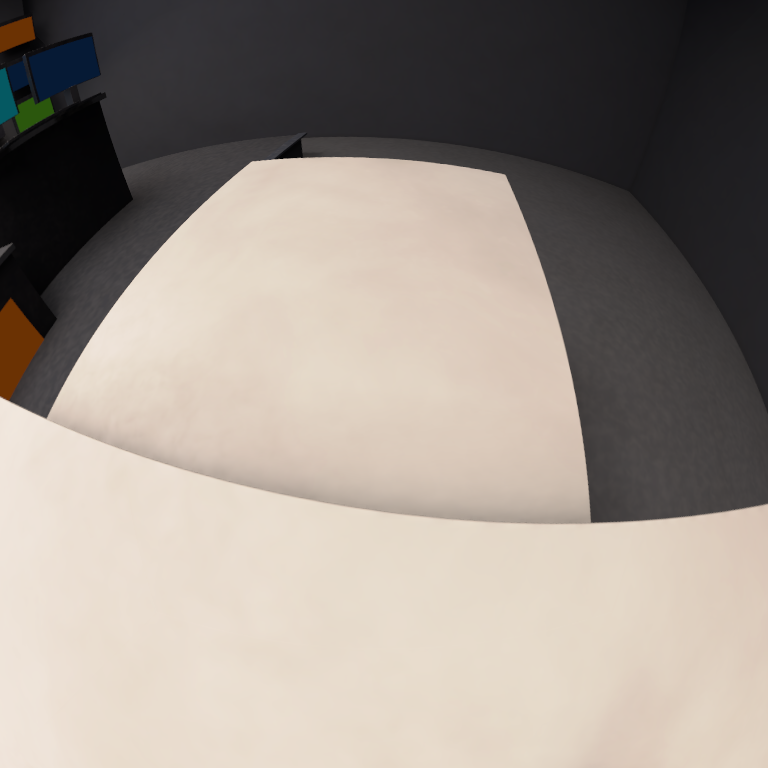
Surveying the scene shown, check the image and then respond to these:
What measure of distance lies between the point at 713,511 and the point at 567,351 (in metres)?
0.98

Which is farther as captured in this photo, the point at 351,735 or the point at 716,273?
the point at 716,273

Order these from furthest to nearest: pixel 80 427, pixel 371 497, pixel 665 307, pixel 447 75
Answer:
pixel 447 75
pixel 665 307
pixel 80 427
pixel 371 497

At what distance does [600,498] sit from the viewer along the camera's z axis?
0.91 m

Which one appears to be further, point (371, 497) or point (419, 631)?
point (371, 497)

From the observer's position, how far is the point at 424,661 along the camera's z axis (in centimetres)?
14.4

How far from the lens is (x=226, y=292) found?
43.5 centimetres

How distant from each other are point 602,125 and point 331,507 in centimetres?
396.2

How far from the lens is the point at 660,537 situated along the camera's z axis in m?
0.17

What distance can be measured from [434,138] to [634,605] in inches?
145.12

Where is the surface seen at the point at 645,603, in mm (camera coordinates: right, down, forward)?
(184, 154, 149)

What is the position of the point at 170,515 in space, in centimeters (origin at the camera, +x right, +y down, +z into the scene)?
(-14.5, 8.9, 18.4)

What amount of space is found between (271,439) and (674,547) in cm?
37.2

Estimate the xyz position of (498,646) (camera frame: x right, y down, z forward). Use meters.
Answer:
(0.067, 0.154, 0.147)

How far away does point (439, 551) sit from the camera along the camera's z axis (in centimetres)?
18.2

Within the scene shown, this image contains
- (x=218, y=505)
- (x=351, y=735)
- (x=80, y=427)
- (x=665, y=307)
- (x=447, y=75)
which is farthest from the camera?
(x=447, y=75)

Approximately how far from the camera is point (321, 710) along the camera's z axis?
124 millimetres

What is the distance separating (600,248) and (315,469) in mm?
2291

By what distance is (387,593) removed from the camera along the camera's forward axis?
0.17 meters

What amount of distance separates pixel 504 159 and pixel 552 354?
3.20m

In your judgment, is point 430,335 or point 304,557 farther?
point 430,335

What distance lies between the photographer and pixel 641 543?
6.88 inches

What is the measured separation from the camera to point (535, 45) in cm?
167.6
